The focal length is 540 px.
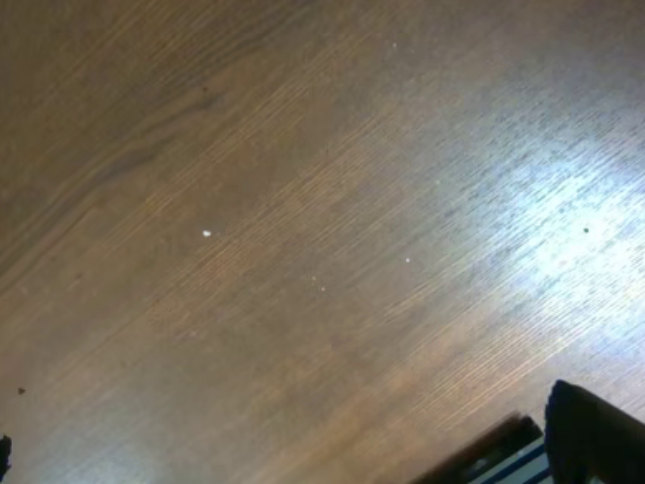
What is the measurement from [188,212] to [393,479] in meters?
0.260

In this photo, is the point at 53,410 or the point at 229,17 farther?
the point at 53,410

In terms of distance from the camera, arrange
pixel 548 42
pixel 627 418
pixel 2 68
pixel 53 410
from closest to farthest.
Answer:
pixel 627 418 → pixel 2 68 → pixel 548 42 → pixel 53 410

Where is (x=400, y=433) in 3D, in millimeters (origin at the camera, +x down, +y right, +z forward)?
(142, 56, 415)

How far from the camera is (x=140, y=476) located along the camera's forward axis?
0.400 meters

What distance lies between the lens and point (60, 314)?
35.0 centimetres

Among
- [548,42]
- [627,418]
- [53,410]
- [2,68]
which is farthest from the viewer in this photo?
[53,410]

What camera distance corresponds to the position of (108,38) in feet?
0.984

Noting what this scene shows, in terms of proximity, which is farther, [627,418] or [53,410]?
[53,410]

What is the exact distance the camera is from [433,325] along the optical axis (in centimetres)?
38.9

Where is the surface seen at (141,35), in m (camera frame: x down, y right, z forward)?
(-0.122, -0.107, 0.302)

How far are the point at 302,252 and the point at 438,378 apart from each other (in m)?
0.139

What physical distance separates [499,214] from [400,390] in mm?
142

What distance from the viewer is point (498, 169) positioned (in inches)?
14.14

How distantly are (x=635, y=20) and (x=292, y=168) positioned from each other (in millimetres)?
220

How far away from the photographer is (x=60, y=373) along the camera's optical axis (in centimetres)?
36.5

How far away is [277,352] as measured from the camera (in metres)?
0.380

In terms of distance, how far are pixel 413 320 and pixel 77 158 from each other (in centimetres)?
24.9

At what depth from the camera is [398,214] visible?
1.180 feet

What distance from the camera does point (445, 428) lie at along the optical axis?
419 mm

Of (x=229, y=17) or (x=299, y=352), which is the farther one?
(x=299, y=352)

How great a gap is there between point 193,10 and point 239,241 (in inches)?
5.69

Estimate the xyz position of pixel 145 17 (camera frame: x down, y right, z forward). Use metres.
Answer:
(-0.132, -0.104, 0.299)
